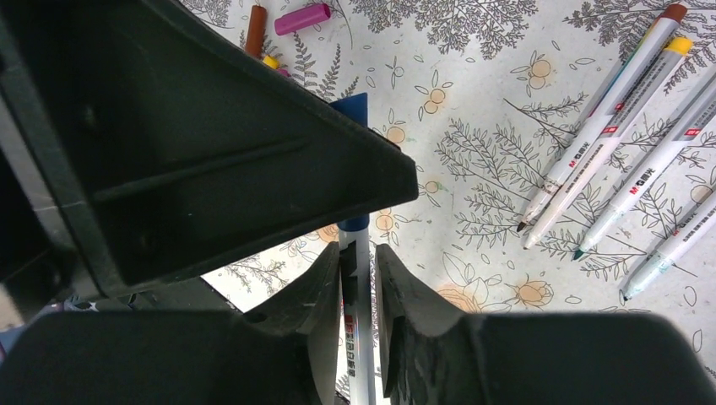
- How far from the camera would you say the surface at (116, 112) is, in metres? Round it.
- Its depth is about 0.08 m.
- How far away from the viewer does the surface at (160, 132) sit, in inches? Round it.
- Estimated at 3 in.
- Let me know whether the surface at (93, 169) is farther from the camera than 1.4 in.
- Yes
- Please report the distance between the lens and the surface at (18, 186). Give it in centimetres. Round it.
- Roughly 8 cm.
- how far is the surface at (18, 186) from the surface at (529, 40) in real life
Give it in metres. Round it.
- Looks like 0.24 m.
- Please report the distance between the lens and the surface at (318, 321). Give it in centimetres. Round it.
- It's about 8 cm away.
